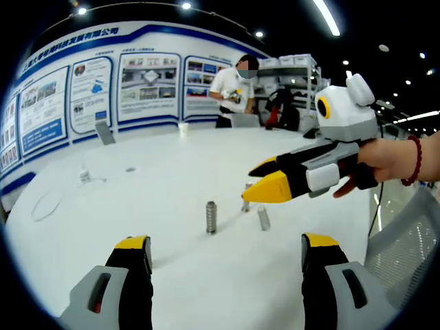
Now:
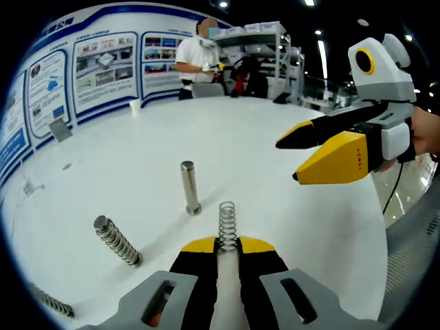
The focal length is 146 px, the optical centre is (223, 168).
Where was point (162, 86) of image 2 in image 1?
[202, 110]
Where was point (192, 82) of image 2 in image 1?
[230, 111]
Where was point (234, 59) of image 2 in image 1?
[270, 90]
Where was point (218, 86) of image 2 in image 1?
[254, 118]
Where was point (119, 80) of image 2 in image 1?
[162, 98]
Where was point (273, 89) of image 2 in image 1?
[304, 122]
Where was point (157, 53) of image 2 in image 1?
[198, 77]
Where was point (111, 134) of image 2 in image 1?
[167, 151]
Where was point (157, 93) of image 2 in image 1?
[197, 116]
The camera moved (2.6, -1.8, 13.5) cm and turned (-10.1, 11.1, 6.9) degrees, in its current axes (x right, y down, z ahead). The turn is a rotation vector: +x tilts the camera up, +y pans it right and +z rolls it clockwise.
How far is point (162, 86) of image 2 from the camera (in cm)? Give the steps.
In image 1: (202, 110)
Lens distortion: too large to triangulate
Estimated depth ≈ 189.0 cm
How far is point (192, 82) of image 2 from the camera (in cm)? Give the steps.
In image 1: (230, 111)
Lens distortion: too large to triangulate
Estimated depth ≈ 120.6 cm
